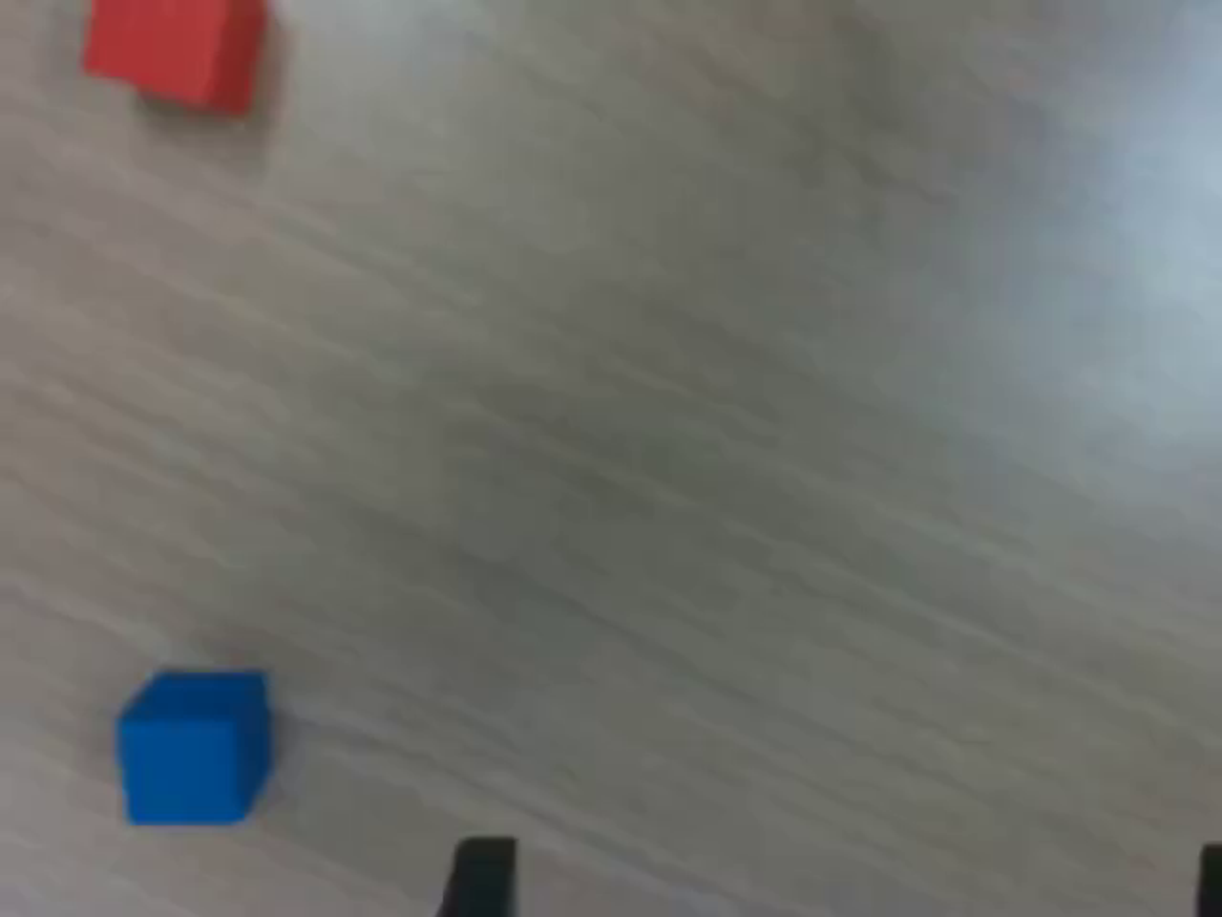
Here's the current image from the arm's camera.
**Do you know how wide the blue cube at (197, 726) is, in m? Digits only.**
0.033

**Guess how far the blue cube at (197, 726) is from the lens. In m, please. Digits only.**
0.253

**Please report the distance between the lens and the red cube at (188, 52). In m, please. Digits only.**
0.224

